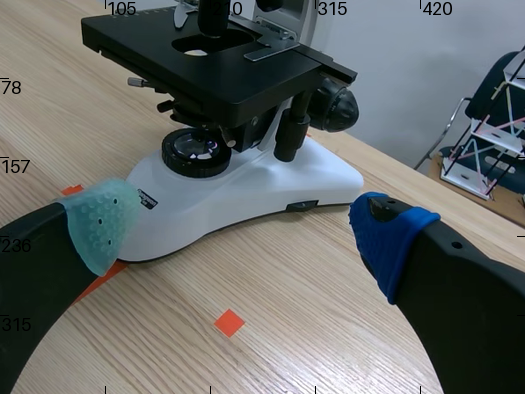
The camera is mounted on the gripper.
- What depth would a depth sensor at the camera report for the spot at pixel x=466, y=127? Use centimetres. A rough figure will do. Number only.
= 132
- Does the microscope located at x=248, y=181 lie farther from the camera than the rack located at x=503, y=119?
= no
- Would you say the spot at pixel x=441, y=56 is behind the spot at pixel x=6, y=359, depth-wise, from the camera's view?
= yes
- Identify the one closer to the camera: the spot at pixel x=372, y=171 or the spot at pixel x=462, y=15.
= spot at pixel x=372, y=171
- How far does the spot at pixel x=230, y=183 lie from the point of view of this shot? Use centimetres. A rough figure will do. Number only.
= 33
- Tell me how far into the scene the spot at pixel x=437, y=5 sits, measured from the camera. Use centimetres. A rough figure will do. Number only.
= 117
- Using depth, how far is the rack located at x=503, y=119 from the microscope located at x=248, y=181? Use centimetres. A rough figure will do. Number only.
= 112
